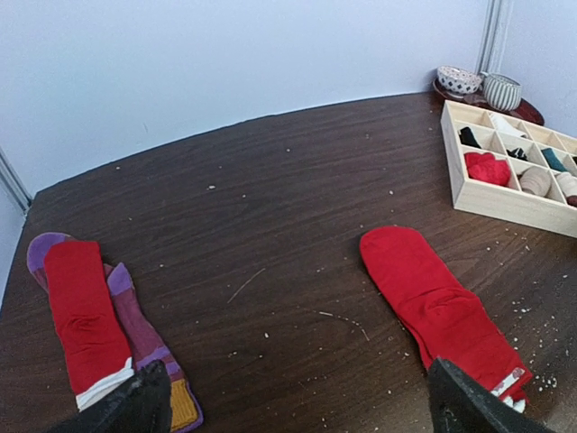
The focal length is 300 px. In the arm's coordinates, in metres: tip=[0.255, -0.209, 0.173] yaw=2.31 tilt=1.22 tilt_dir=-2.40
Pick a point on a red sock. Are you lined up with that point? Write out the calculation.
Red sock: at (447, 320)
Where the gripper would land if lowered vertically: (305, 431)
Gap right in the image ≈ 0.138 m
Gap up in the image ≈ 0.089 m
Image right, in the arm's axes = (cos(yaw), sin(yaw)) = (cos(2.31), sin(2.31)) = (-0.674, 0.739)
Image up, in the arm's axes = (-sin(yaw), cos(yaw)) = (-0.739, -0.674)
Move = gap right · image right + gap up · image up = 0.138 · (-0.674, 0.739) + 0.089 · (-0.739, -0.674) = (-0.159, 0.042) m
New position = tip + move = (0.255, -0.209) + (-0.159, 0.042) = (0.096, -0.167) m
Distance to move = √((-0.159)² + 0.042²) = 0.164 m
Lined up (within 0.02 m)? 0.164 ≥ 0.02, so no
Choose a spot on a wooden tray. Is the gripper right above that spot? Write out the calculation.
Wooden tray: at (550, 212)
Where the gripper would land if lowered vertically: (305, 431)
Gap right in the image ≈ 0.343 m
Gap up in the image ≈ 0.210 m
Image right, in the arm's axes = (cos(yaw), sin(yaw)) = (cos(2.31), sin(2.31)) = (-0.674, 0.739)
Image up, in the arm's axes = (-sin(yaw), cos(yaw)) = (-0.739, -0.674)
Move = gap right · image right + gap up · image up = 0.343 · (-0.674, 0.739) + 0.210 · (-0.739, -0.674) = (-0.386, 0.112) m
New position = tip + move = (0.255, -0.209) + (-0.386, 0.112) = (-0.131, -0.097) m
Distance to move = √((-0.386)² + 0.112²) = 0.402 m
Lined up (within 0.02 m)? 0.402 ≥ 0.02, so no
